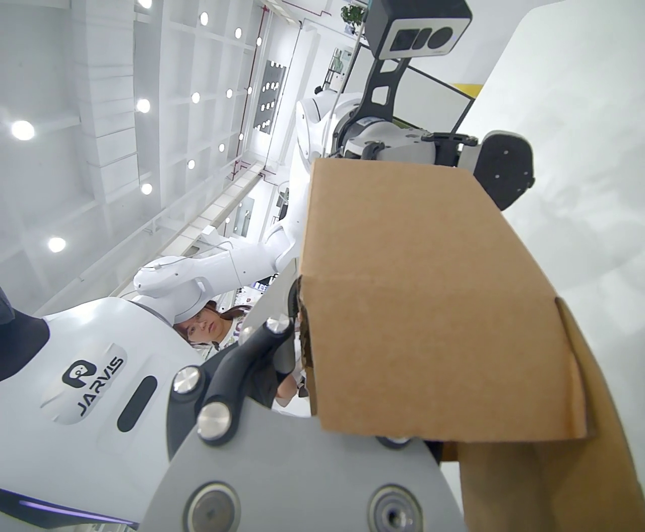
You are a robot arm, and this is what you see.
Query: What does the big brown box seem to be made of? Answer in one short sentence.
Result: It seems to be made of cardboard.
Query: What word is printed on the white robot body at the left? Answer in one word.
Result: JARVIS
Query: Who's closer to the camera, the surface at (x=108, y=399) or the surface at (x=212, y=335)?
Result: the surface at (x=108, y=399)
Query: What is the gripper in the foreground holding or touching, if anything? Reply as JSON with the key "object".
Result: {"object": "brown cardboard box"}
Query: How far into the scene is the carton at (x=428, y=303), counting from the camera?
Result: 69 mm
